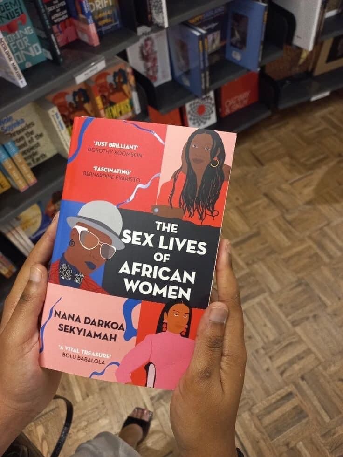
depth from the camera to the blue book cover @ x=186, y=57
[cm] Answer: 145.2 cm
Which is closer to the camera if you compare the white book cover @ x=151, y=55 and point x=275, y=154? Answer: The white book cover @ x=151, y=55
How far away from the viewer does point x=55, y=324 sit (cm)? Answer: 84.3 cm
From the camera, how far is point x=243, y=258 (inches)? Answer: 60.1 in
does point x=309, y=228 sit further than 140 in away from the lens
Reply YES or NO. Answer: NO
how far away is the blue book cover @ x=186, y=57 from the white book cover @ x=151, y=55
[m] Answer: 0.109 m
